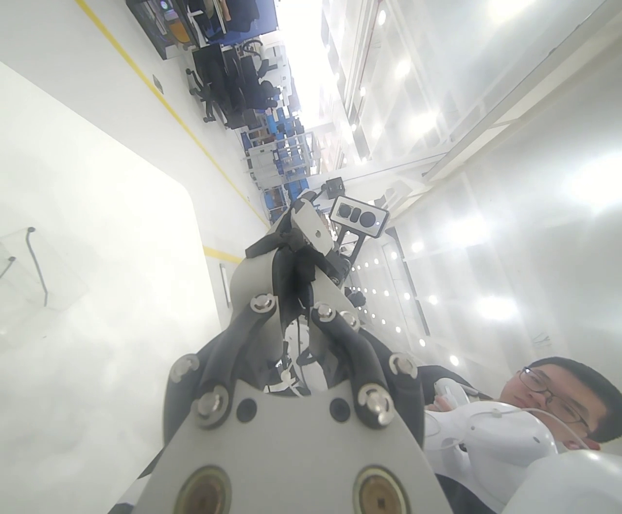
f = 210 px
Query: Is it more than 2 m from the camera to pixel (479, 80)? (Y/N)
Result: Y
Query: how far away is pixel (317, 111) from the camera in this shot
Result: 7.96 m
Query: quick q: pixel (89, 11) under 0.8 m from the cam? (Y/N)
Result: N
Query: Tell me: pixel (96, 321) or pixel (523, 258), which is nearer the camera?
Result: pixel (96, 321)
